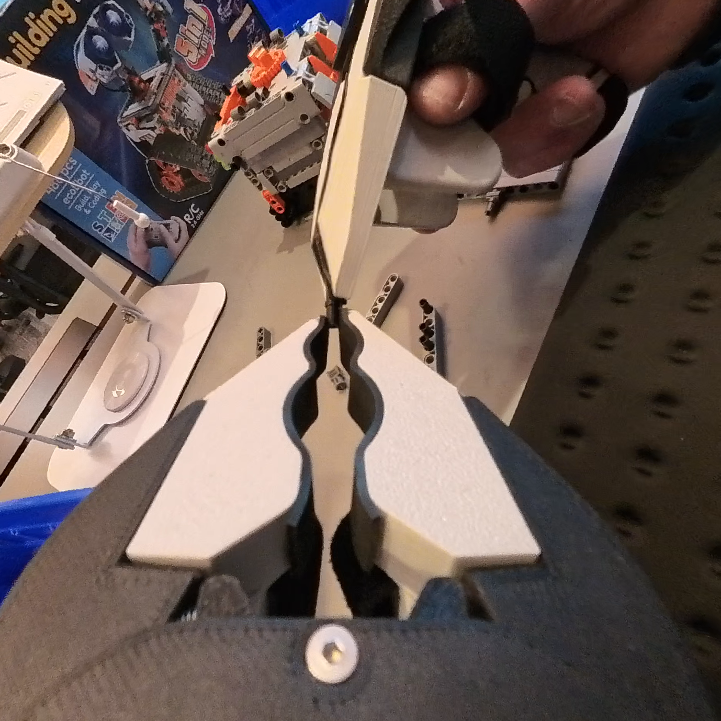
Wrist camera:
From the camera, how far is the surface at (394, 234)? 30.0 cm.
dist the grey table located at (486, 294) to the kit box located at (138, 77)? 40.3 cm.
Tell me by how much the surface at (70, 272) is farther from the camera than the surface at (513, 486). 127.2 cm.
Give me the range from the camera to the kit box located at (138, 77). 39.6 cm.
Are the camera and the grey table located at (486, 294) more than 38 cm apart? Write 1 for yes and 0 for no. 0
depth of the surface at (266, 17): 52.1 cm.
